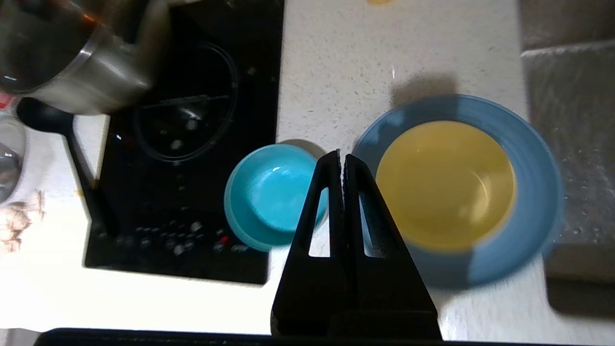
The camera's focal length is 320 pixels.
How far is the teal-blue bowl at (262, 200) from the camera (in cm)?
35.9
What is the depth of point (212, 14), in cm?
47.2
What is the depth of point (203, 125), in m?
0.430
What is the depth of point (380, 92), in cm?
37.9
